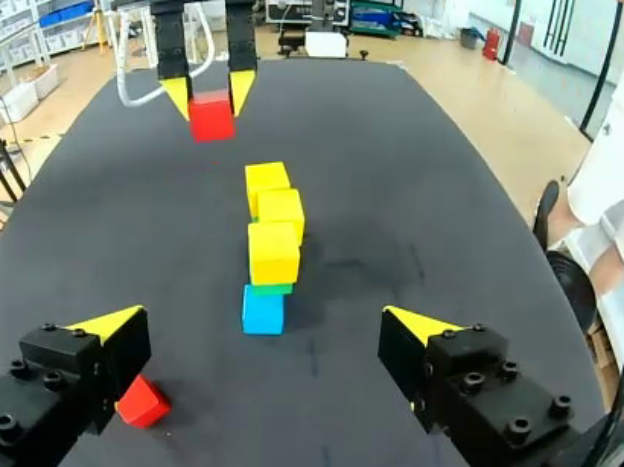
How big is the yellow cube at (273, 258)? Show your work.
Physical size ≈ 3.9 cm
Edges: (273, 222), (273, 283)
Size in the image = 283 - 222 = 61 px
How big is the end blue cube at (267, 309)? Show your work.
Physical size ≈ 3.0 cm
Edges: (242, 309), (283, 309)
Size in the image = 283 - 242 = 41 px
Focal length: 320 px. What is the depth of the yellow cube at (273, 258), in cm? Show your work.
Depth = focal length × physical size / size in the image = 320 × 3.9 / 61 = 20.5 cm
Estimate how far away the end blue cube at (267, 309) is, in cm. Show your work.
Depth = focal length × physical size / size in the image = 320 × 3.0 / 41 = 23.4 cm
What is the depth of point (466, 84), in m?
2.547
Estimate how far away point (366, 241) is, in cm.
31.2
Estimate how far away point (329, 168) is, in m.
0.395
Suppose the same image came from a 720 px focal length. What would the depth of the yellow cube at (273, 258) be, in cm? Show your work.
Depth = focal length × physical size / size in the image = 720 × 3.9 / 61 = 46.0 cm
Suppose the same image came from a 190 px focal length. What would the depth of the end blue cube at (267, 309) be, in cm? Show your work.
Depth = focal length × physical size / size in the image = 190 × 3.0 / 41 = 13.9 cm
